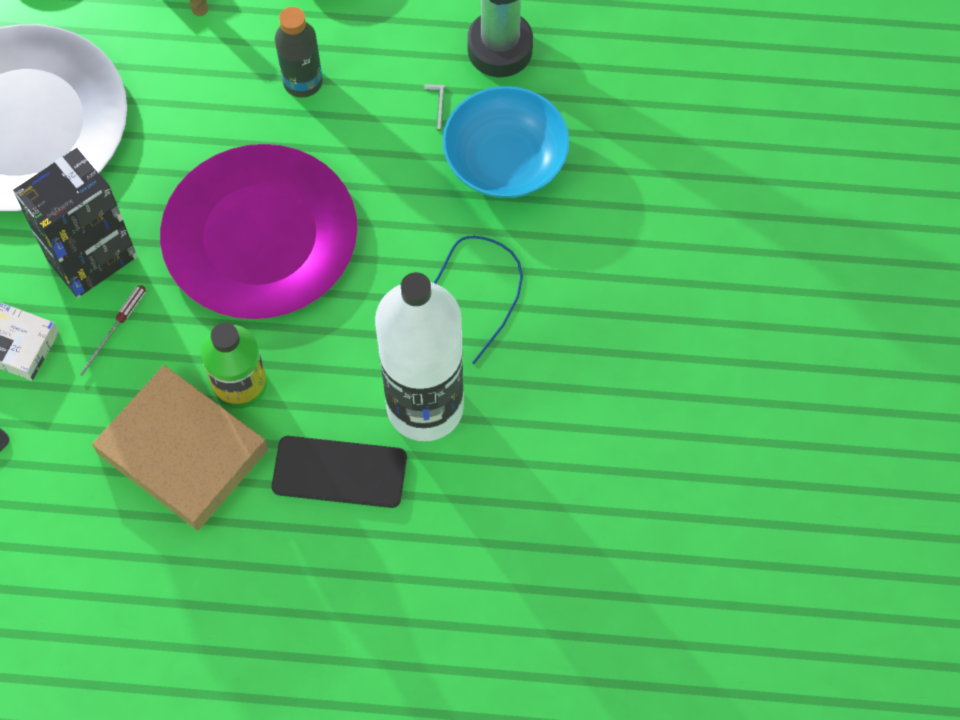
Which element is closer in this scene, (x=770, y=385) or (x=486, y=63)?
(x=770, y=385)

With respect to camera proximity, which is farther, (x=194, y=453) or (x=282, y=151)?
(x=282, y=151)

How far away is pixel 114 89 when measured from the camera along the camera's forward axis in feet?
7.138

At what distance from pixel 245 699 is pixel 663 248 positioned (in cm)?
71.3

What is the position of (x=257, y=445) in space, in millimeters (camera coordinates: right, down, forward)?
(-247, 95, 1971)

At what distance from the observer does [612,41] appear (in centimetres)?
222.3

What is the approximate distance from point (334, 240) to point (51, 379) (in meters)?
0.364

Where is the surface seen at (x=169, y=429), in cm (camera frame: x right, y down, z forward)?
(-34.6, 7.7, 197.9)

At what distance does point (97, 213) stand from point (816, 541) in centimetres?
87.5

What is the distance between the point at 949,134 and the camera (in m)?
2.168

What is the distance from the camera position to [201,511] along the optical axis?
76.40 inches

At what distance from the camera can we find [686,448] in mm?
2005

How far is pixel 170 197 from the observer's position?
211.7 centimetres

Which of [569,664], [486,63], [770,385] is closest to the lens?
[569,664]

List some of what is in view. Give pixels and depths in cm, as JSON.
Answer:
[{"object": "plate", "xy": [258, 231], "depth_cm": 211.2}, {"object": "bowl", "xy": [505, 142], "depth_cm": 216.0}]

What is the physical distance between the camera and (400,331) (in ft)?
5.839

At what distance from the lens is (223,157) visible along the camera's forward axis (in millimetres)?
2140

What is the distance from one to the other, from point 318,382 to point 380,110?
0.368 m
